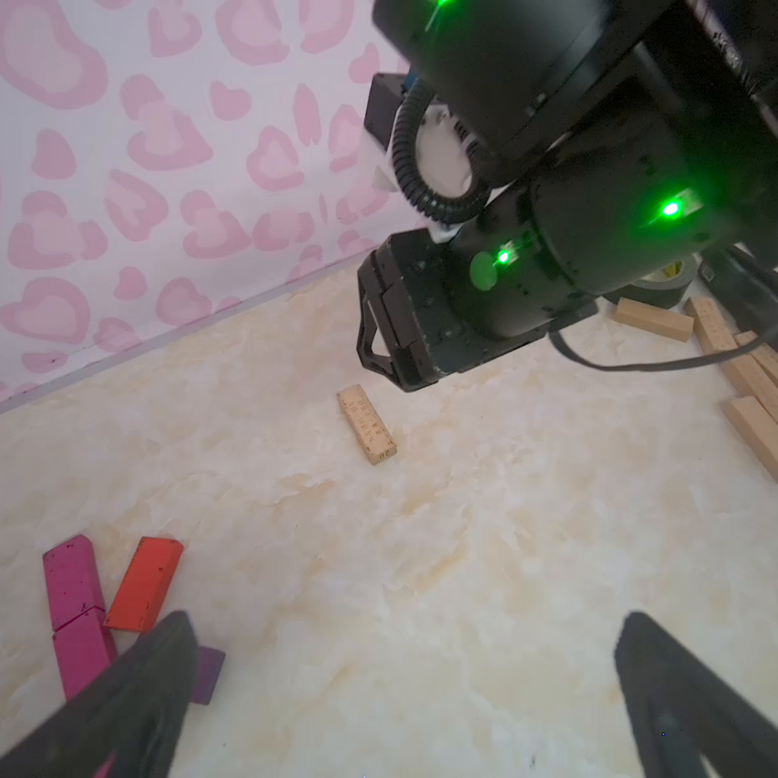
To slide the purple block at (70, 571) away from the centre of the photo, which side of it should I push, right or left?
right
In top-left-origin pixel coordinates, would checking whether the y of the orange block at (153, 565) exceeds the y of the wood block at (762, 433) return true?
yes
Pulling a string tight with the wood block at (762, 433) as the anchor and the orange block at (153, 565) as the far end, which way does it stretch in the image, right or left?
left
If the purple block at (70, 571) is going to bump into the wood block at (762, 433) by moving sideways, it has to move which way in the picture, right or left?
right
